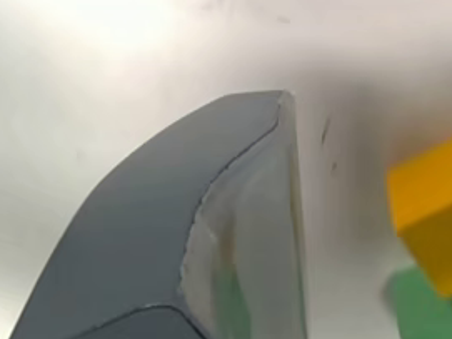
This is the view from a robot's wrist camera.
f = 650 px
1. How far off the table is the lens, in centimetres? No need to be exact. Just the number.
23
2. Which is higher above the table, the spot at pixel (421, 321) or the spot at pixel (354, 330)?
spot at pixel (421, 321)
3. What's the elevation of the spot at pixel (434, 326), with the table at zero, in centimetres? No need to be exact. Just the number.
4
